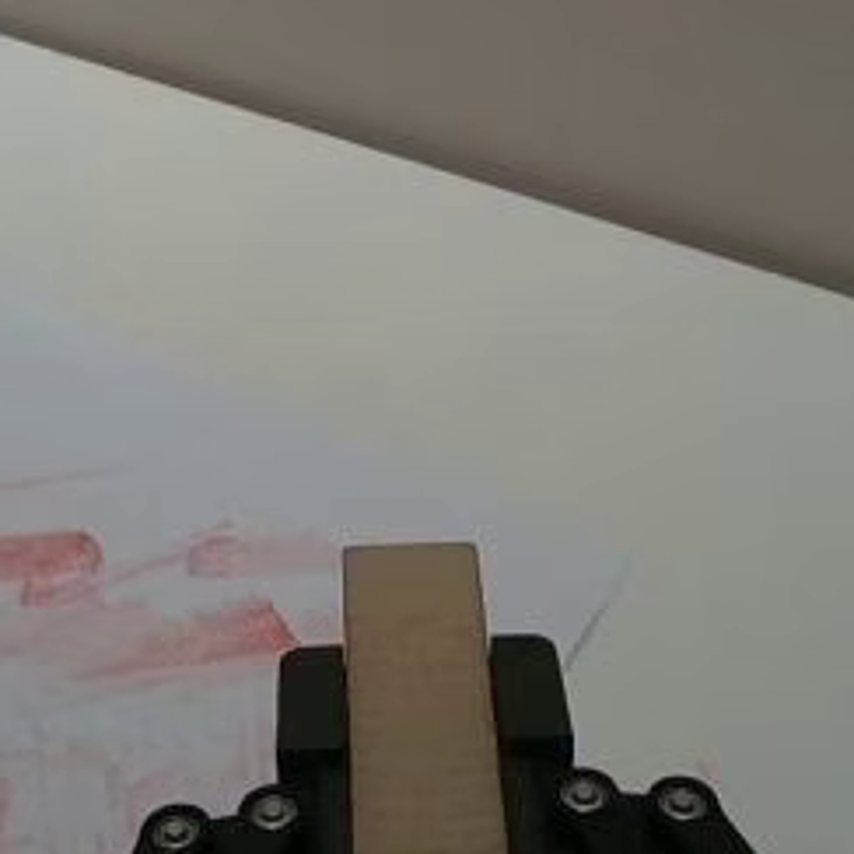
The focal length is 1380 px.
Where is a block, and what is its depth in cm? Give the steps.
Pixel: (418, 754)
Endpoints: (346, 759), (503, 751)
Span in the image = sqrt((503 - 346)**2 + (759 - 751)**2) = 157 px
Physical span ~ 1.7 cm
Distance = focal length * physical span / span in the image = 1380 * 1.7 / 157 = 14.9 cm
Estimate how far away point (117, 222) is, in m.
0.39
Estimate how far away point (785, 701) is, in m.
0.27
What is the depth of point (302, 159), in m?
0.42
